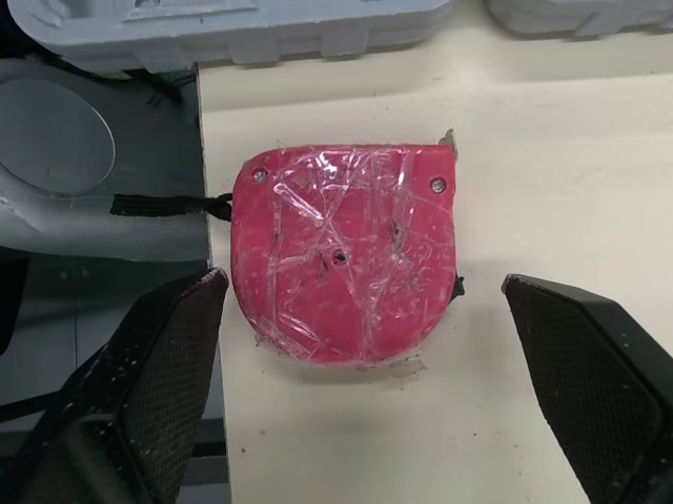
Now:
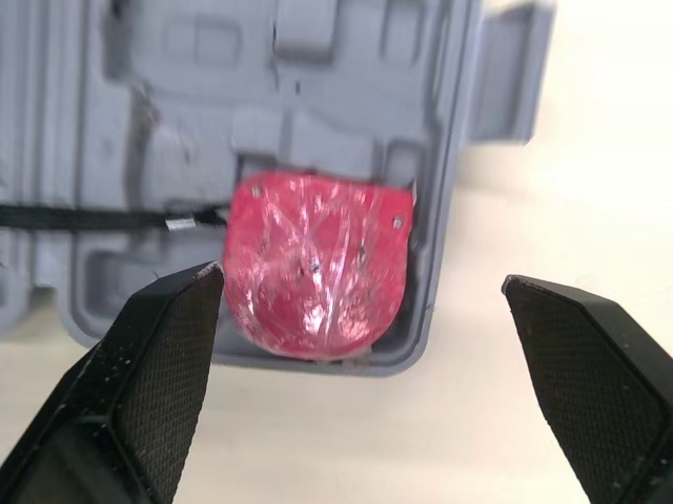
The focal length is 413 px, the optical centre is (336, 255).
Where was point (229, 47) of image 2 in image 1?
out of view
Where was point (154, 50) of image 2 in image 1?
out of view
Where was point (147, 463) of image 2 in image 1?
on the gripper
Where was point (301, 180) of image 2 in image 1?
moved
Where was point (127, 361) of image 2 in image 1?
on the gripper
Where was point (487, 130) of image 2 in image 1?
out of view
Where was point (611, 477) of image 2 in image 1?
on the gripper
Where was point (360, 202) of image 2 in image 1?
moved
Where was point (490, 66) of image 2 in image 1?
out of view
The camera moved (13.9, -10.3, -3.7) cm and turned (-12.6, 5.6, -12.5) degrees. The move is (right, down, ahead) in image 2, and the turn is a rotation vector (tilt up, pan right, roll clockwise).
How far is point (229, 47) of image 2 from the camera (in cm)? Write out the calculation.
In image 1: out of view, so can't triangulate
Depth by eye ≈ 13.8 cm
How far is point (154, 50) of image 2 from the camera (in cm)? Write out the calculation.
In image 1: out of view, so can't triangulate
Depth by eye ≈ 13.6 cm
